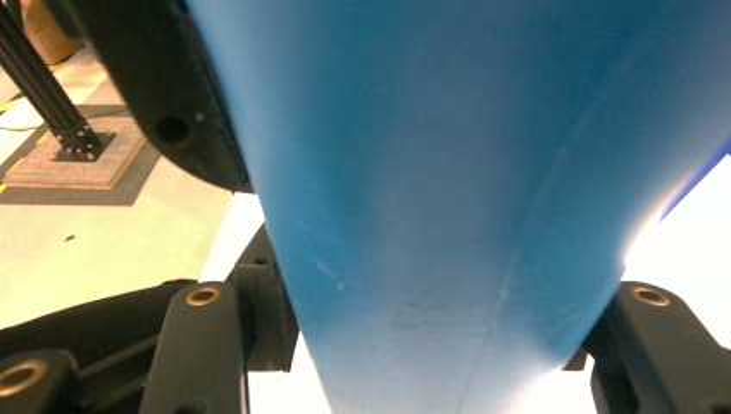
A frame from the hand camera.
The blue wall @ x=447, y=173 appears at a camera distance of 41mm.
Relative to the camera, the point at x=100, y=223 sits at a depth of 1195mm.
Between the point at x=135, y=316 and the point at x=478, y=340, the one that comes first in depth is the point at x=478, y=340.
From the camera's viewpoint, the farther of the point at x=557, y=342 and the point at x=502, y=95 is the point at x=557, y=342.
The distance between the lens and the point at x=433, y=371 is 71mm.
From where the picture was taken, the point at x=250, y=335 is about 76mm away.
The segment joining the blue wall @ x=447, y=173 and the point at x=135, y=316 has a length of 445mm.
